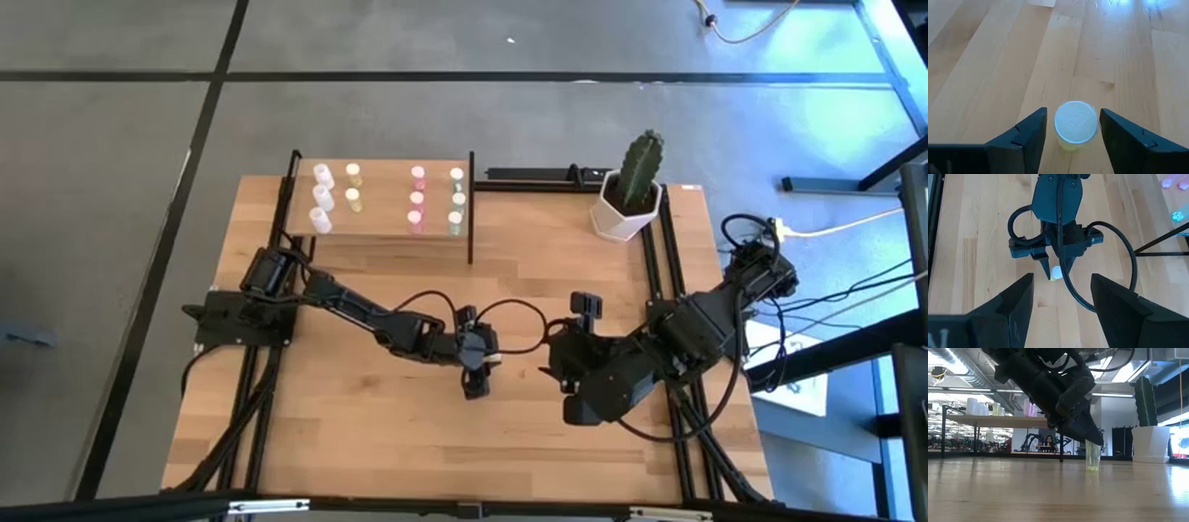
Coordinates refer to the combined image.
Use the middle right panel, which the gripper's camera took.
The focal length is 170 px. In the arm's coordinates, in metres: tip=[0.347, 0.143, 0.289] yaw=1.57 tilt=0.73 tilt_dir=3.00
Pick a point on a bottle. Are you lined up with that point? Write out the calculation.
Bottle: pixel (1056, 273)
Spot straight below the gripper: (1034, 306)
Error right in the image ≈ 0.043 m
Error up in the image ≈ 0.066 m
Image right, in the arm's axes = (cos(yaw), sin(yaw)) = (cos(1.57), sin(1.57)) = (0.001, 1.000)
Image up, in the arm's axes = (-sin(yaw), cos(yaw)) = (-1.000, 0.001)
Move = error right × image right + error up × image up = 0.043 × (0.001, 1.000) + 0.066 × (-1.000, 0.001) = (-0.066, 0.043) m
Target = tip + move = (0.347, 0.143) + (-0.066, 0.043) = (0.281, 0.186) m
Distance to move = √((-0.066)² + 0.043²) = 0.079 m
Lined up (within 0.02 m)? 0.079 ≥ 0.02, so no
